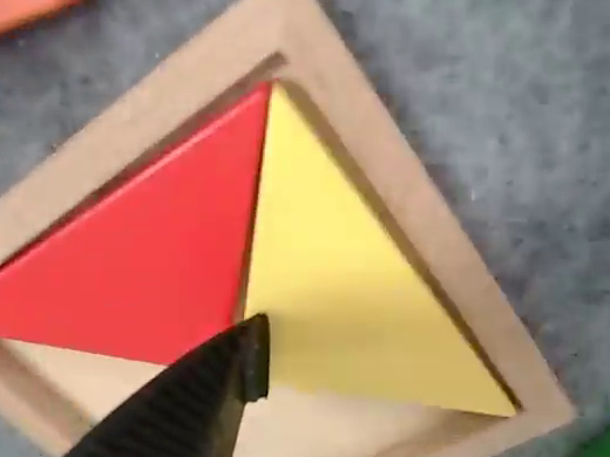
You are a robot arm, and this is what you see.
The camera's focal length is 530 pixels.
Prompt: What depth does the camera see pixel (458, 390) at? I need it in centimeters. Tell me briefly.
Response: In camera coordinates, pixel (458, 390) has a depth of 13.5 centimeters.

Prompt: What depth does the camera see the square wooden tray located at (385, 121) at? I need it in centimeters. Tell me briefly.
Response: In camera coordinates, the square wooden tray located at (385, 121) has a depth of 10.7 centimeters.

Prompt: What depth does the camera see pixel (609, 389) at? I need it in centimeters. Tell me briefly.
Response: In camera coordinates, pixel (609, 389) has a depth of 15.1 centimeters.

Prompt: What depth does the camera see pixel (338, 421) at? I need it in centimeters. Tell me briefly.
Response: In camera coordinates, pixel (338, 421) has a depth of 15.1 centimeters.

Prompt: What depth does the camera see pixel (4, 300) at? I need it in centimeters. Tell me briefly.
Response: In camera coordinates, pixel (4, 300) has a depth of 12.5 centimeters.

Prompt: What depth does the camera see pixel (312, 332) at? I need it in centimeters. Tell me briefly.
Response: In camera coordinates, pixel (312, 332) has a depth of 13.0 centimeters.

